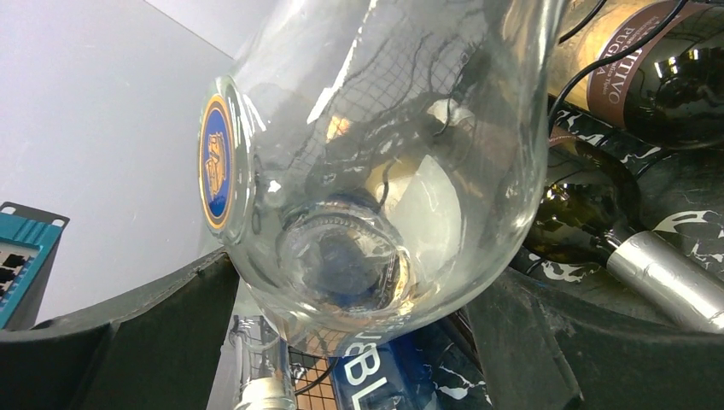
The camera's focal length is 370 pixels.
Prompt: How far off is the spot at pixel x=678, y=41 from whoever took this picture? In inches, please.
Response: Around 7.4 in.

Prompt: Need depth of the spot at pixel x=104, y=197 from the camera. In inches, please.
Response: That's 18.8 in.

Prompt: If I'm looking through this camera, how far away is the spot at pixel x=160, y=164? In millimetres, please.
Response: 523 mm.

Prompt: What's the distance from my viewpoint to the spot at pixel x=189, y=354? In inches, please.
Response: About 4.0 in.

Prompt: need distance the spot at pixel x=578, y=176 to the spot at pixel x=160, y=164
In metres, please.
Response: Roughly 0.514 m.

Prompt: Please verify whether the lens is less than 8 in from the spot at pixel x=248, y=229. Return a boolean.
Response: true

